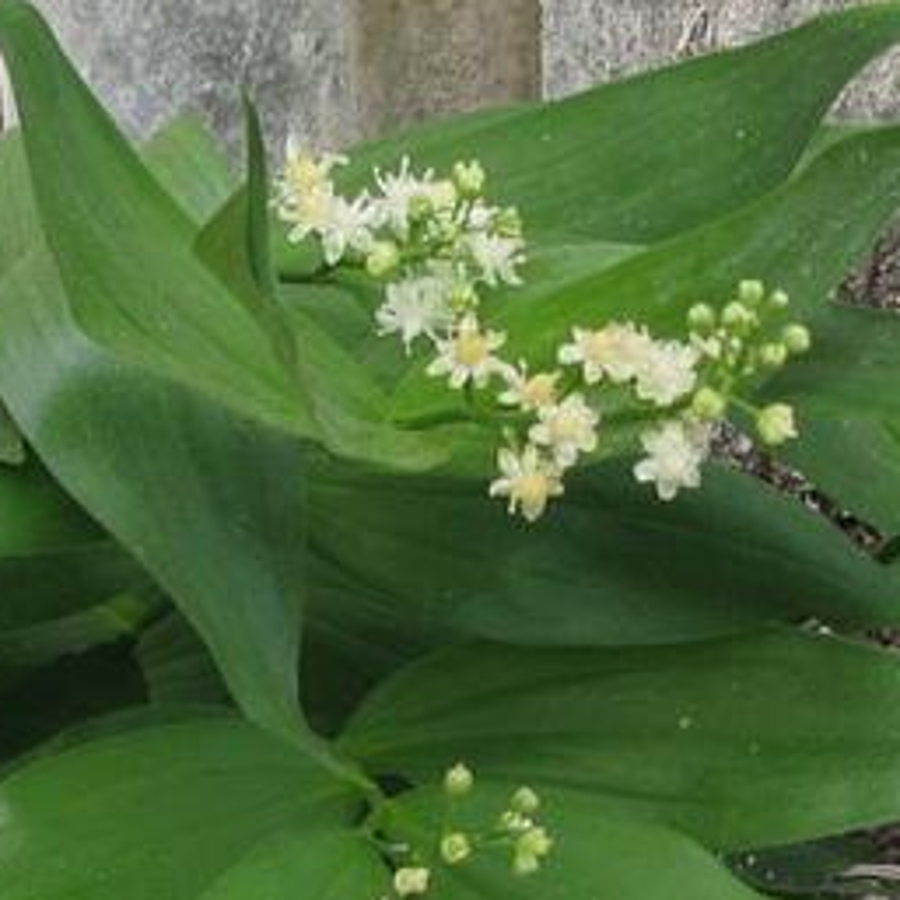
which is deeper the small white flower located at [607, 351] or point [751, 99]
=> point [751, 99]
Compute the depth of the white flower cluster located at [586, 365] in camera coordinates. Measure in inches. Leave out the unit.
=> 11.8
For this image, determine the depth of point [478, 562]. Measure in inches. Leave out the unit.
=> 13.2
